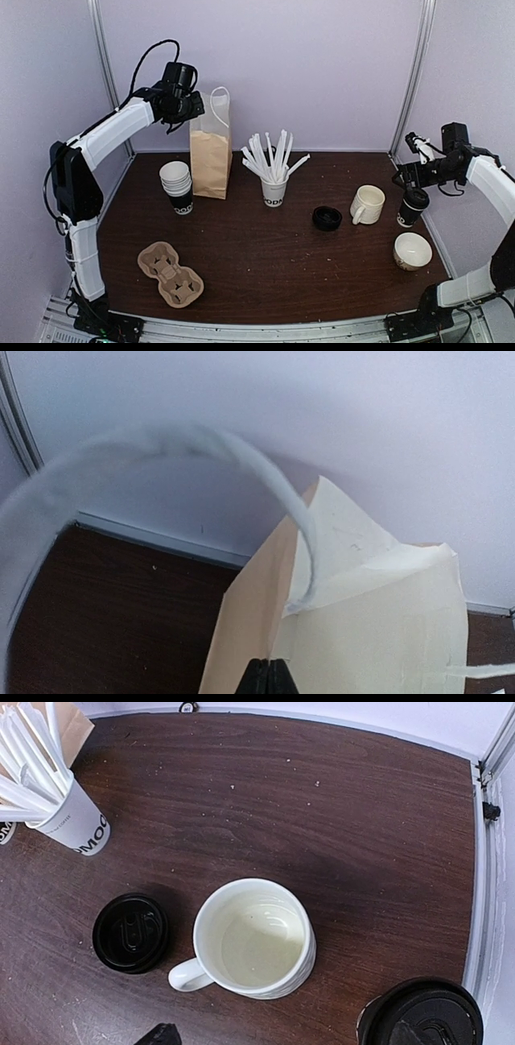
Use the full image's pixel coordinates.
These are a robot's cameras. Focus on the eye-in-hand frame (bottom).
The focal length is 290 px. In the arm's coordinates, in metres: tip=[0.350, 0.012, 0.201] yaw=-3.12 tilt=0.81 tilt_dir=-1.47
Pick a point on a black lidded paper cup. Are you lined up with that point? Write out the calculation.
Black lidded paper cup: pixel (425, 1015)
Spot straight below the gripper: (301, 1017)
Error right in the picture ≈ 0.080 m
Error up in the picture ≈ 0.000 m
Picture right, in the arm's axes = (cos(yaw), sin(yaw)) = (cos(-3.12), sin(-3.12)) = (-1.000, -0.022)
Picture up, in the arm's axes = (-sin(yaw), cos(yaw)) = (0.022, -1.000)
Move = error right × picture right + error up × picture up = 0.080 × (-1.000, -0.022) + 0.000 × (0.022, -1.000) = (-0.080, -0.002) m
Target = tip + move = (0.350, 0.012) + (-0.080, -0.002) = (0.270, 0.010) m
Length of the move = √((-0.080)² + (-0.002)²) = 0.080 m
Lined up (within 0.02 m)? 0.080 ≥ 0.02, so no
